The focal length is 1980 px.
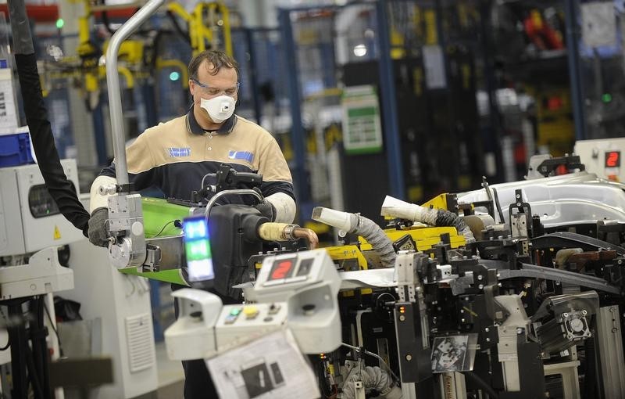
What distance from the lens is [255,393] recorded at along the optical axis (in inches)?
221

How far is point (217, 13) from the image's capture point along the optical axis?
59.7ft

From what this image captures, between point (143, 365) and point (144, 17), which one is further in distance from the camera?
point (143, 365)

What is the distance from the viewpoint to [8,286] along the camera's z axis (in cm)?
1049

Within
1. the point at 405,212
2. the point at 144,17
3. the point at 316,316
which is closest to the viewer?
the point at 316,316

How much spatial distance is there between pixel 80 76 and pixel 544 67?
841cm

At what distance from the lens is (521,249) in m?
8.41

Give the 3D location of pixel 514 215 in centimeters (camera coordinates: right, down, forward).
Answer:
(90, 7, 882)

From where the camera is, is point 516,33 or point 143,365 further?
point 516,33

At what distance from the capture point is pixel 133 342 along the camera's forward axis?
40.8 ft

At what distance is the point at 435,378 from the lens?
303 inches

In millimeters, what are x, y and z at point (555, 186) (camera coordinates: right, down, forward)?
(1292, -68, 10514)

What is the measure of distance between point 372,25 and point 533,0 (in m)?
7.09

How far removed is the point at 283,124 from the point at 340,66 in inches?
316

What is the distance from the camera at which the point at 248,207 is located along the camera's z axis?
22.1 feet

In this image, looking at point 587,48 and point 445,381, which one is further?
point 587,48

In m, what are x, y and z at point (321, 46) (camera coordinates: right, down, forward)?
(0.12, -2.07, 26.81)

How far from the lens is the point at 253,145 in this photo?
8153 millimetres

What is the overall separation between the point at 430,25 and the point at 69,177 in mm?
13506

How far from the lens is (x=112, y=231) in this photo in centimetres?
706

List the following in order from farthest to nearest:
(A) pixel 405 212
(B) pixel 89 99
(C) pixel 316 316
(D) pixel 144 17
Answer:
(B) pixel 89 99, (A) pixel 405 212, (D) pixel 144 17, (C) pixel 316 316

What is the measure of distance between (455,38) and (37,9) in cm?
866

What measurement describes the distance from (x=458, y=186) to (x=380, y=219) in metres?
6.35
